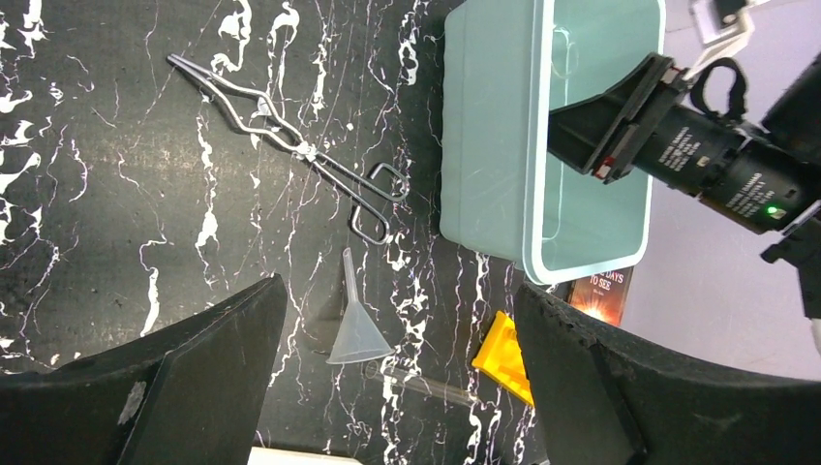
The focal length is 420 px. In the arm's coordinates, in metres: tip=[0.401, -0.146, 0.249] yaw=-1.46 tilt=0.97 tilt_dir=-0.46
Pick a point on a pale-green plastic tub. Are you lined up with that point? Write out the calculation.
Pale-green plastic tub: pixel (537, 53)
Going straight down, the gripper lands at: (217, 234)
Offset right in the image ≈ 0.203 m
Offset up in the image ≈ 0.141 m
Image right, in the arm's axes = (cos(yaw), sin(yaw)) = (cos(-1.46), sin(-1.46)) = (0.111, -0.994)
Image up, in the arm's axes = (-sin(yaw), cos(yaw)) = (0.994, 0.111)
Move = offset right × image right + offset up × image up = 0.203 × (0.111, -0.994) + 0.141 × (0.994, 0.111) = (0.163, -0.186) m
New position = tip + move = (0.401, -0.146) + (0.163, -0.186) = (0.564, -0.332) m
Length of the move = √(0.163² + (-0.186)²) = 0.247 m
Lined up (within 0.02 m)? 0.247 ≥ 0.02, so no
